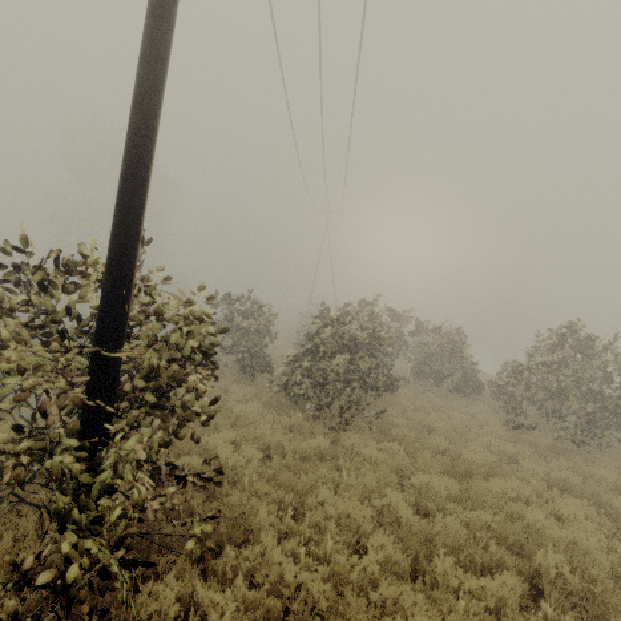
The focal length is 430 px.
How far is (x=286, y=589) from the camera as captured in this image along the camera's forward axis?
4.73 meters

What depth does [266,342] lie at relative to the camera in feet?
47.2

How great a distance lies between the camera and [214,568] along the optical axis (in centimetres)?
483

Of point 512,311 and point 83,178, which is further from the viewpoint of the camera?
point 512,311

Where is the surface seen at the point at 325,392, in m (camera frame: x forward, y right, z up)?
(11.44, 0.35, -2.24)

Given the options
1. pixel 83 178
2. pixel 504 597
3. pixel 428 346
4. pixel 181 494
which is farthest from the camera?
pixel 83 178

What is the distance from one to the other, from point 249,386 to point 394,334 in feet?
21.2

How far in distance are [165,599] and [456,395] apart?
49.8ft

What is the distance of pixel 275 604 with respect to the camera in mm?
4320

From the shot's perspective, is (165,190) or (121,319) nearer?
(121,319)

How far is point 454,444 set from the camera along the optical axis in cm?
1085

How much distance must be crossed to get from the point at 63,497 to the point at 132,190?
254 cm

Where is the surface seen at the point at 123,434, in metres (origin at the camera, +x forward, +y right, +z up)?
(3.33, -1.53, -1.01)

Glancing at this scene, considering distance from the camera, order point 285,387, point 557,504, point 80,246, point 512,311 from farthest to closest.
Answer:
point 512,311, point 285,387, point 557,504, point 80,246

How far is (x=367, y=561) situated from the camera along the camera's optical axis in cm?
495

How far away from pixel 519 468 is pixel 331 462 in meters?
4.45

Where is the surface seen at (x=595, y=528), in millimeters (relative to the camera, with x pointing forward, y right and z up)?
(7811, 5005, -3882)

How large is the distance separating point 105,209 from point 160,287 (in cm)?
1170

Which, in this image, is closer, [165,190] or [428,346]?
[428,346]

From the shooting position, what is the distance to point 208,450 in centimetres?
830

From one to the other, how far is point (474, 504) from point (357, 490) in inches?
87.6
